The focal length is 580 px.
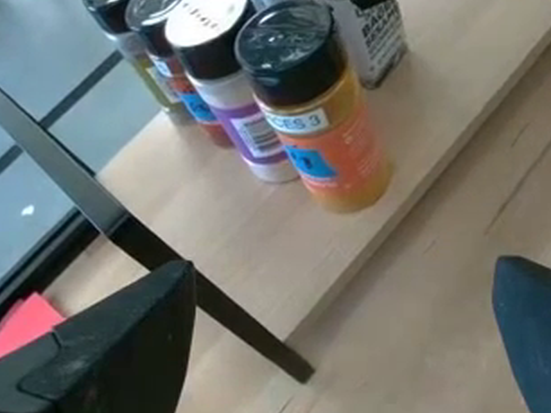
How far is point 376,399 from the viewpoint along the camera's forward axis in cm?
30.2

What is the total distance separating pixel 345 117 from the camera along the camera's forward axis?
0.258 metres

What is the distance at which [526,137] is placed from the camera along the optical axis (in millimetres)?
350

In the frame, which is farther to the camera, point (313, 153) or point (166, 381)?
point (313, 153)

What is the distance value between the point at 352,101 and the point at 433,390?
0.496ft

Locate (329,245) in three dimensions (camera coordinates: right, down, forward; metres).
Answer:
(0.029, 0.020, 0.309)

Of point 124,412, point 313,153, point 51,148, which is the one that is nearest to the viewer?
point 124,412

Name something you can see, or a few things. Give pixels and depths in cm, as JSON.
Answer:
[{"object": "shelf", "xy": [462, 92], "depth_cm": 33.0}]

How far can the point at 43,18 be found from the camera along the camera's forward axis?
2.335 meters

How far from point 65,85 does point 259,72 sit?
1.958m

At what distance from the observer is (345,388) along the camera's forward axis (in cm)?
31.1

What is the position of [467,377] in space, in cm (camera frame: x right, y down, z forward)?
(9.6, 8.6, 29.1)

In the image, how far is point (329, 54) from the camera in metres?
0.234

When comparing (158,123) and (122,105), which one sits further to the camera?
(122,105)

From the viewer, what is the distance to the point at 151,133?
40.7cm

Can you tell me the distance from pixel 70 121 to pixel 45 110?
15.2cm

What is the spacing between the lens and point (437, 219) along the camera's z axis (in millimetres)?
343

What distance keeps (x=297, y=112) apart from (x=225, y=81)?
0.044m
